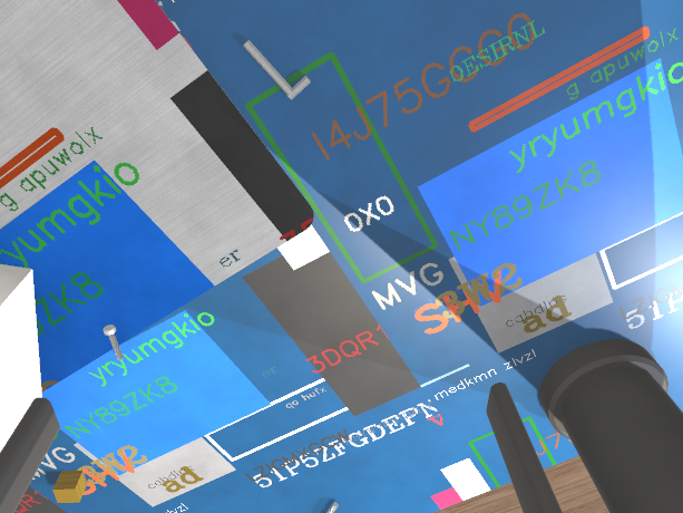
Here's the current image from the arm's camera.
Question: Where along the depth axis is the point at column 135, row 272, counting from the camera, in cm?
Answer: 33.0 centimeters

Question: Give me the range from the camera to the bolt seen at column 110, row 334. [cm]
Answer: 34.4 centimeters

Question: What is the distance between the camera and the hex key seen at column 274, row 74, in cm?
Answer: 27.1 centimeters

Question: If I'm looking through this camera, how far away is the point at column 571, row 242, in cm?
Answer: 33.9 centimeters

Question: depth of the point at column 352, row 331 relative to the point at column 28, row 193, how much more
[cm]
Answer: 6.6 centimeters

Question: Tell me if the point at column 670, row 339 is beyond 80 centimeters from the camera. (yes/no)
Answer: no

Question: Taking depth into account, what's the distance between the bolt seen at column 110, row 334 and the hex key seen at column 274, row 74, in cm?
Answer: 20.2 centimeters

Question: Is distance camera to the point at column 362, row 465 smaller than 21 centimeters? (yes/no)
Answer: no

